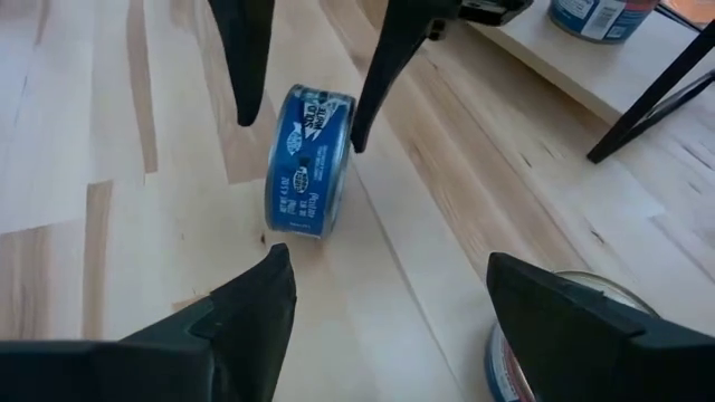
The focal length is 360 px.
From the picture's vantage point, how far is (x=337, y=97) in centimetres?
18.4

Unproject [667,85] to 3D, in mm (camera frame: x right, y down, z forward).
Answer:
(199, -78, 235)

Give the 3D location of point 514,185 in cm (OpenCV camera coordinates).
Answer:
(11.5, -1.4, 27.7)

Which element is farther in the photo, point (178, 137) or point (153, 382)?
point (178, 137)

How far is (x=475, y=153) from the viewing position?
293 mm

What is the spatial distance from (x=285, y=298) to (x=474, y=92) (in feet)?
1.003

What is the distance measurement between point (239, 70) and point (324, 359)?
0.502ft

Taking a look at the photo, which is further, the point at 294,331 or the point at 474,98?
the point at 474,98

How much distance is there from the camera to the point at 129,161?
251 millimetres

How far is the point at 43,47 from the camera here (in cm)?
31.1

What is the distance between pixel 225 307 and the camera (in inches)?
2.70

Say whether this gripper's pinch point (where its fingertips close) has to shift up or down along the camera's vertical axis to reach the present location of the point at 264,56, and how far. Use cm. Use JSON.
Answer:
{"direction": "up", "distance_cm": 9.7}

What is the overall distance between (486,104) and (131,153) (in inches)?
11.57

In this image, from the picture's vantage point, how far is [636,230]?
0.264 m

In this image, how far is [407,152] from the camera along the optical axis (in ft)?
0.936

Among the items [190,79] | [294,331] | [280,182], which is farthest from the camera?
[190,79]

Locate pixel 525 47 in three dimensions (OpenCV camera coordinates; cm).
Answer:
(13.9, -13.5, 30.9)

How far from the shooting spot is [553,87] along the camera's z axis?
357mm

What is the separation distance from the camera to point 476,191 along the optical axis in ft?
0.886

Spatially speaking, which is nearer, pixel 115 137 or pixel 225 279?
pixel 225 279

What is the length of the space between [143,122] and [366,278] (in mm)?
209

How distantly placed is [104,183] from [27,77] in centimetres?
14.0

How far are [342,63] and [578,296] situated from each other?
1.043ft

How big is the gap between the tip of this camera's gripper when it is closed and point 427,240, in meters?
0.135

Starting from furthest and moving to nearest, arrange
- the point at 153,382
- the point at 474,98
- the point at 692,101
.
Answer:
the point at 692,101
the point at 474,98
the point at 153,382

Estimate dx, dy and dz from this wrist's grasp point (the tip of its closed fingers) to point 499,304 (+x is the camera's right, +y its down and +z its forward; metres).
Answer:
(0.026, 0.008, -0.012)

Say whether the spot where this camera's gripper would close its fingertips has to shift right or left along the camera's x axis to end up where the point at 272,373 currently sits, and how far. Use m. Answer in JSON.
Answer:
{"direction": "left", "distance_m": 0.032}
